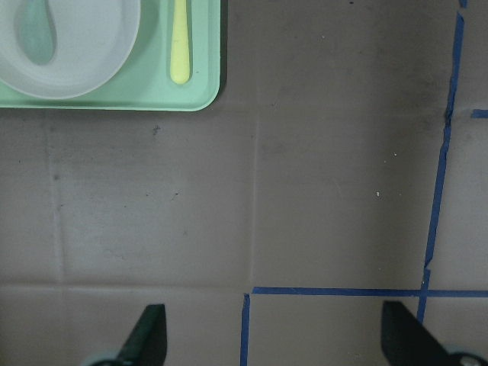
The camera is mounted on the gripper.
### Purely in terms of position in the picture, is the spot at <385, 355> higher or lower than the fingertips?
Lower.

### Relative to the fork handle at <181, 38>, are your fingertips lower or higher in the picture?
Lower.

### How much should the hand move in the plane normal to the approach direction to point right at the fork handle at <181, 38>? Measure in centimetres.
Left: 8.7 centimetres, up: 20.0 centimetres.

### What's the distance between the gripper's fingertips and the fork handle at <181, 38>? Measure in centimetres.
Roughly 34.1 centimetres.

